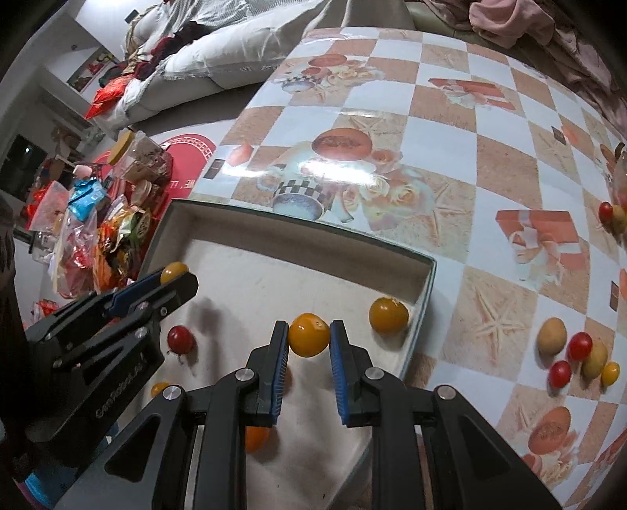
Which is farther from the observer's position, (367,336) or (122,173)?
(122,173)

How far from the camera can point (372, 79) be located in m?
0.200

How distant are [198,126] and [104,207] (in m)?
0.975

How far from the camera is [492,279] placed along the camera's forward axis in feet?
0.409

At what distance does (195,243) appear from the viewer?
0.203 meters

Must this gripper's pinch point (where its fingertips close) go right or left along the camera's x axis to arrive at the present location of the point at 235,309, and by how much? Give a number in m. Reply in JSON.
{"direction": "left", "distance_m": 0.055}

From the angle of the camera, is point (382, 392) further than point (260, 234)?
No

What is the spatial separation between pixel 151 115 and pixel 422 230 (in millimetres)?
2210

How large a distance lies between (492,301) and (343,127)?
186 millimetres

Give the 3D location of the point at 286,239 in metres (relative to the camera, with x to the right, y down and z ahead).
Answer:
(-0.015, -0.020, 0.169)

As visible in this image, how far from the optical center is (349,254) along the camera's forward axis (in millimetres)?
149

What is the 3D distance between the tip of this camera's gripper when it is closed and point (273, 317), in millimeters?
40

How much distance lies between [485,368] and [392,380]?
3.73 inches

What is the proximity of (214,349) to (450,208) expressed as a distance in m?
0.201

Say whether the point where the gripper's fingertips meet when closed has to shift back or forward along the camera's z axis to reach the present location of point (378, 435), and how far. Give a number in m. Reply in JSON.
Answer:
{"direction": "back", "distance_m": 0.076}

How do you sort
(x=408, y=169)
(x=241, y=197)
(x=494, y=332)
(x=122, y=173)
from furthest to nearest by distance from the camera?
(x=122, y=173), (x=241, y=197), (x=408, y=169), (x=494, y=332)

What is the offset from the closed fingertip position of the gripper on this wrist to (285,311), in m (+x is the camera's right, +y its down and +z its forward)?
(-0.016, -0.007, 0.031)

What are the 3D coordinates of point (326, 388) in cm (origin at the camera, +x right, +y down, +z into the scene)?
(1.2, 7.6, 13.8)

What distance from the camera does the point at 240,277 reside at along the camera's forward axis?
17.7 cm

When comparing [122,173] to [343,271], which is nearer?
[343,271]

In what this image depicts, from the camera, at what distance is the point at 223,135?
1.093m

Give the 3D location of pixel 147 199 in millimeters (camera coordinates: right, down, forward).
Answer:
(-405, -173, 495)

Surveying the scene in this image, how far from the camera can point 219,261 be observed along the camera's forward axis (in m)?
0.188

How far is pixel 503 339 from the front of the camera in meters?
0.112

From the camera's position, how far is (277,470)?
128 millimetres

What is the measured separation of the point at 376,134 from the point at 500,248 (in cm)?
13.5

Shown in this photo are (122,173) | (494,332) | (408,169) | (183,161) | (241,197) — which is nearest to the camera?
(494,332)
